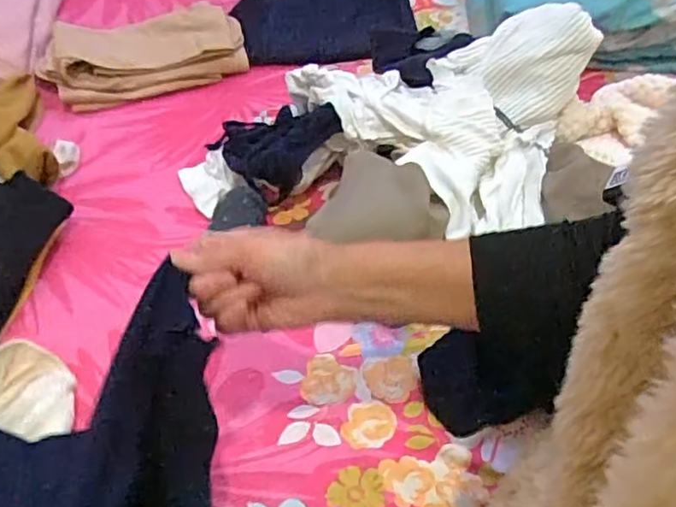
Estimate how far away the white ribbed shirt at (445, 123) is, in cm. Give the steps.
Edges: (297, 108), (599, 30)
Actual size ≈ 36.9 cm
Apparent size = √((599 - 297)² + (108 - 30)²) = 312 px
Focal length ≈ 630 px
Distance = focal length × actual size / apparent size = 630 × 36.9 / 312 = 74.5 cm
